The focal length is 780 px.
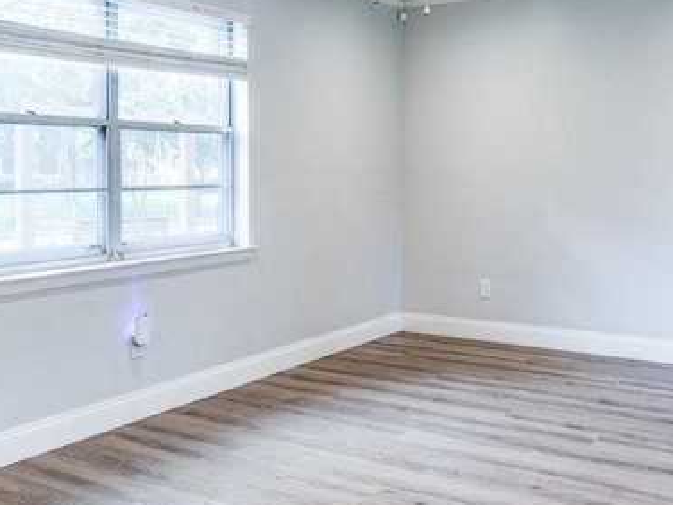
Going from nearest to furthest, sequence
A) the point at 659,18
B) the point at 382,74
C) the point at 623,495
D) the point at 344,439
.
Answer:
the point at 623,495 < the point at 344,439 < the point at 659,18 < the point at 382,74

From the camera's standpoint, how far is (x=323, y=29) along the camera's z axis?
510 cm

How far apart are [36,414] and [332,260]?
2.26 metres

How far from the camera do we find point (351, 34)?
536 cm

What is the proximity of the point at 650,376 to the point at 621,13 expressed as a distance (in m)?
2.34

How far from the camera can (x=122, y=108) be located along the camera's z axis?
3.94 meters

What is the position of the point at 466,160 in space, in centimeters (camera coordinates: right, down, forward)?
(96, -69, 568)

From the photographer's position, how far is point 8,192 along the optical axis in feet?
11.5

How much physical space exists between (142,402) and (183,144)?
137cm

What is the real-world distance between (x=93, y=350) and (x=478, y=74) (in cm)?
328

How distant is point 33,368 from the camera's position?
3.57 meters

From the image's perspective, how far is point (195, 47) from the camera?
425 centimetres

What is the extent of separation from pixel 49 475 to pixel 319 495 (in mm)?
1138

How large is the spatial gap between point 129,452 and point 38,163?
1358mm

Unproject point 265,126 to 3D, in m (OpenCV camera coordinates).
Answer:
(-0.43, -0.77, 4.71)

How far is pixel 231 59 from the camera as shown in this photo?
443cm

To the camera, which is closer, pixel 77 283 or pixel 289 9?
pixel 77 283

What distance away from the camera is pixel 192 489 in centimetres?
317

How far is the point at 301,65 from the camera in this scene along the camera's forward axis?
494 cm

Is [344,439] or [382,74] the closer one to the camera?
[344,439]

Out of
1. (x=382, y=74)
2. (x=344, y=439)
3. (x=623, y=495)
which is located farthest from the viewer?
(x=382, y=74)

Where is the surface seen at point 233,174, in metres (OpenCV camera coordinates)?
(-0.60, -0.46, 4.62)

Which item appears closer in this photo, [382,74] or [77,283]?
[77,283]
